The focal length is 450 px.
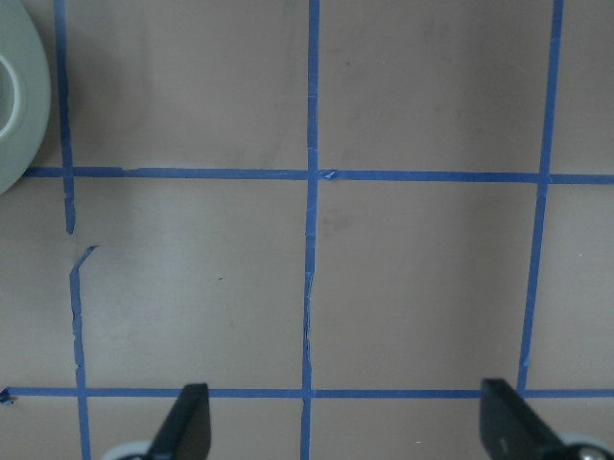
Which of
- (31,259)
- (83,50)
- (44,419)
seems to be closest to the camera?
(83,50)

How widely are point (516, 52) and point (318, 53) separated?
194 millimetres

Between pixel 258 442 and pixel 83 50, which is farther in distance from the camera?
pixel 258 442

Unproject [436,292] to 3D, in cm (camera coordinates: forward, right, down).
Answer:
(47.6, 13.6, 6.5)

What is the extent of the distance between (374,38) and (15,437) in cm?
57.4

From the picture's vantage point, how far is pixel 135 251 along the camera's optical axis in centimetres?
46.0

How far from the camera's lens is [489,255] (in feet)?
1.54

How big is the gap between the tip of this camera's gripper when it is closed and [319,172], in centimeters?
31.3

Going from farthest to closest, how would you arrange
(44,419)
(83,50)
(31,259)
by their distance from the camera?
1. (44,419)
2. (31,259)
3. (83,50)

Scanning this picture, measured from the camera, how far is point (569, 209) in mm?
463

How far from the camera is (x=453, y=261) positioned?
47.0 cm

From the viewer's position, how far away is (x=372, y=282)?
0.47 metres

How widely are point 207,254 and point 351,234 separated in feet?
0.49

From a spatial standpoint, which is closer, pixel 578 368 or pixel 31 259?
pixel 31 259

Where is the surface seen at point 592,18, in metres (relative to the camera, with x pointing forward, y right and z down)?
(0.430, 0.277, -0.208)

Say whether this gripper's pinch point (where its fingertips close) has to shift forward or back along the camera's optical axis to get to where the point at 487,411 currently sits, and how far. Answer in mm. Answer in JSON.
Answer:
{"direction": "back", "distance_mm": 21}

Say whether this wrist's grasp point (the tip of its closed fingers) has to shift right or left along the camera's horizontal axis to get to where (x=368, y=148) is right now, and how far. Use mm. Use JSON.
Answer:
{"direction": "right", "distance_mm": 49}

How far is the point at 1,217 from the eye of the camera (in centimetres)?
45.0

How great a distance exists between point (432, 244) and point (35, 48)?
1.365 feet

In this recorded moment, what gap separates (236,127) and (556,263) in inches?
14.31

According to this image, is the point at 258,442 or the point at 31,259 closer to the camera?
the point at 31,259

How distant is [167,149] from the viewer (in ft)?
1.45

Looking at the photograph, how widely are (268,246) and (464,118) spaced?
0.24m

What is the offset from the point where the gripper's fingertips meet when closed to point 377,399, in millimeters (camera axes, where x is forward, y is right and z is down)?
(335, 65, 129)

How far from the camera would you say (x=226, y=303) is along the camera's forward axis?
472mm

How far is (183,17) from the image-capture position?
422mm

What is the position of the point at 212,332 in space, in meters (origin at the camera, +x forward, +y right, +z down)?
(0.477, -0.102, 0.108)
